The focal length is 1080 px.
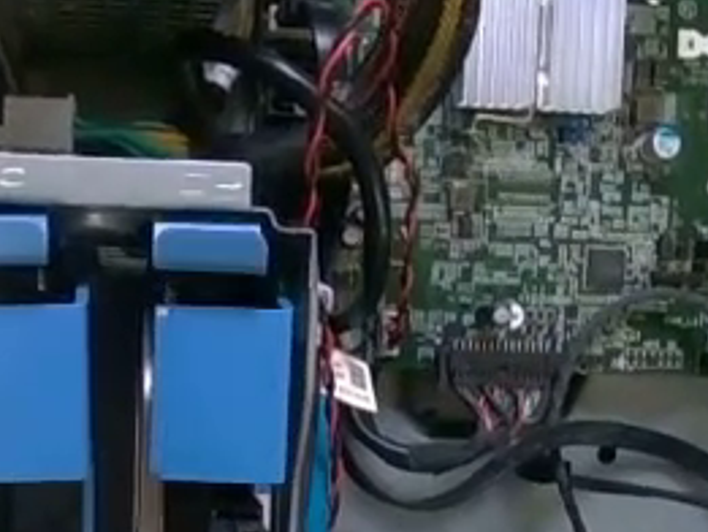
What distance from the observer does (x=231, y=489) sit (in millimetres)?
158

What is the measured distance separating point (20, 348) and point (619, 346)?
20.9 cm

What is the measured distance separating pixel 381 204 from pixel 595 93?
0.365 feet

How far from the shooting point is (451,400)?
0.312m

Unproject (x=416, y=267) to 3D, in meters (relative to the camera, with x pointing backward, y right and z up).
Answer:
(-0.307, 0.016, -0.001)

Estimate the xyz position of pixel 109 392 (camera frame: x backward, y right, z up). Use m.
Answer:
(-0.165, -0.038, -0.020)

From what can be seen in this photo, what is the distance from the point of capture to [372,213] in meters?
0.231

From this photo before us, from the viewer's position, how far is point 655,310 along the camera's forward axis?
0.324m

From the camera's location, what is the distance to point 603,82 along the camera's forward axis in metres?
0.319

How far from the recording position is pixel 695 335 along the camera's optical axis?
0.326 metres

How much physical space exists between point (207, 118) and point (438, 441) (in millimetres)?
114

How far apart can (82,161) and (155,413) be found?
0.039 meters

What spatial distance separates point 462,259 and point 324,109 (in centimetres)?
9.5

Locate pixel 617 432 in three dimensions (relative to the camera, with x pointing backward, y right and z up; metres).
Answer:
(-0.322, 0.074, -0.049)

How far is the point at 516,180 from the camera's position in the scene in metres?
0.315

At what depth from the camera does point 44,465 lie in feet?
0.494

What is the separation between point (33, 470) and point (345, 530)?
0.561 feet

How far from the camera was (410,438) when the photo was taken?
311mm
